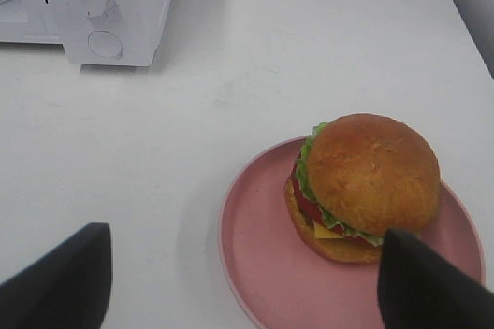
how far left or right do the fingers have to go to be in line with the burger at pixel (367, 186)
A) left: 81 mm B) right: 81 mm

B

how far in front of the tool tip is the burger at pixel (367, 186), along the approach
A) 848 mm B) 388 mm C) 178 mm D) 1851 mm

C

